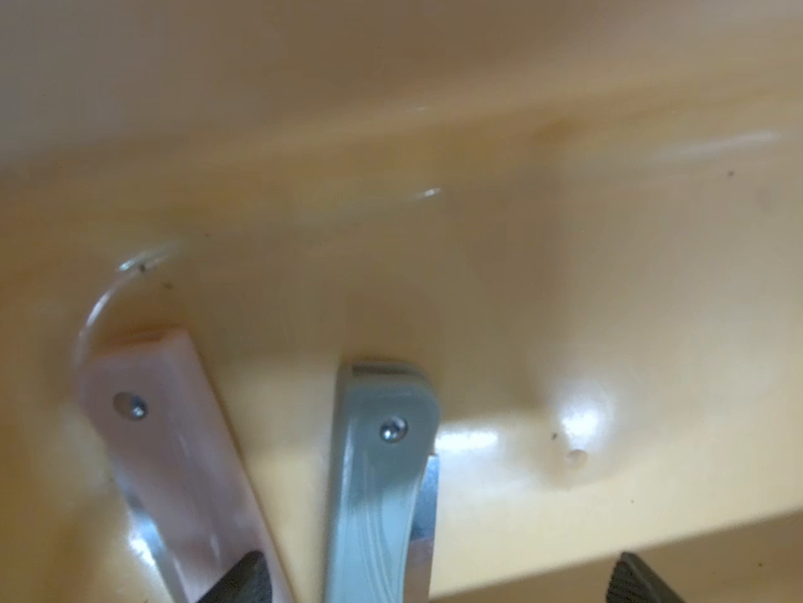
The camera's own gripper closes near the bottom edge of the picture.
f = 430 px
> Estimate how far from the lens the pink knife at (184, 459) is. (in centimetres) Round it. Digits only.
8
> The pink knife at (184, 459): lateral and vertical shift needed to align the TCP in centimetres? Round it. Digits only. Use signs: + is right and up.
[-5, 3]
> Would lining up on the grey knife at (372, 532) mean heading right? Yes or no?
no
